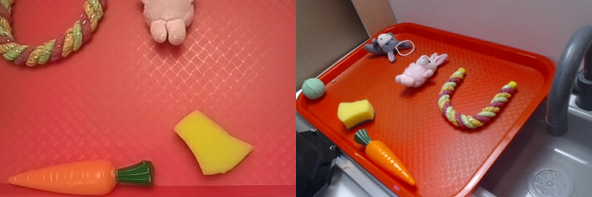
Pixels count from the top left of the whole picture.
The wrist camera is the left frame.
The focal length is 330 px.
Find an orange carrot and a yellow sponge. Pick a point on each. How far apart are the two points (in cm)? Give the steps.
Orange carrot: pixel (79, 177), depth ~ 25.9 cm
Yellow sponge: pixel (210, 142), depth ~ 25.9 cm
Difference in the image plane ~ 10.7 cm
Depth difference = 25.9 - 25.9 = 0.0 cm
Straight-line distance = sqrt(difference in the image plane**2 + depth difference**2) = sqrt(10.7**2 + 0.0**2) = 10.7 cm
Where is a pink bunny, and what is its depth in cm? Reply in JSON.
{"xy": [170, 3], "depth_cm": 26.3}
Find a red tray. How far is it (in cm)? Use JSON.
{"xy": [164, 136], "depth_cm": 27.8}
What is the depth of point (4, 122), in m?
0.284
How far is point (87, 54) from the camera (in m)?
0.288
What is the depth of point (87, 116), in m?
0.282
